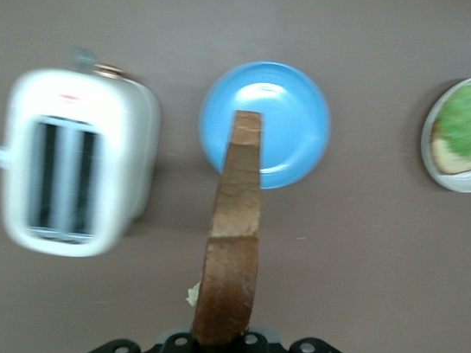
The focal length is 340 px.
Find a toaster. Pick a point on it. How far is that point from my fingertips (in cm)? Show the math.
Where the fingertips would meet: at (222, 313), depth ≈ 16.4 cm
Toaster: at (74, 159), depth ≈ 38.9 cm
Ahead = object depth - fingertip depth = 38.9 - 16.4 = 22.5 cm
Right of the fingertips ≈ -18.7 cm
Down from the fingertips ≈ -9.4 cm
Straight-line distance = √(ahead² + right² + down²) = √(22.5² + (-18.7)² + (-9.4)²) = 30.7 cm
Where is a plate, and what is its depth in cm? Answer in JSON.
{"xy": [274, 90], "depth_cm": 52.9}
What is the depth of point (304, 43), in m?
0.524
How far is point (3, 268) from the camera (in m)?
0.578
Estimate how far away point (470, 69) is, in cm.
55.4
